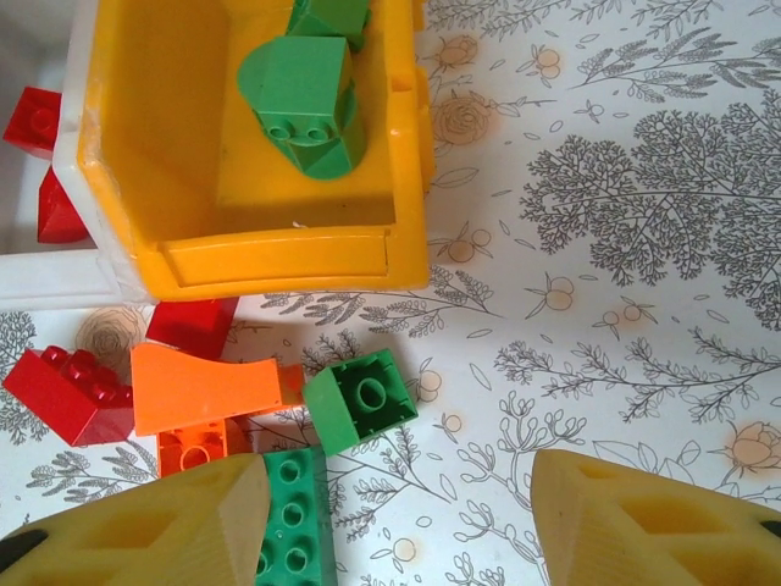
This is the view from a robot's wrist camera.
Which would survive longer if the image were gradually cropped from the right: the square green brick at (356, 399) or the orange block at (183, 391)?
The orange block.

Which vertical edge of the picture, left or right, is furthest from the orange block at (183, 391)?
Right.

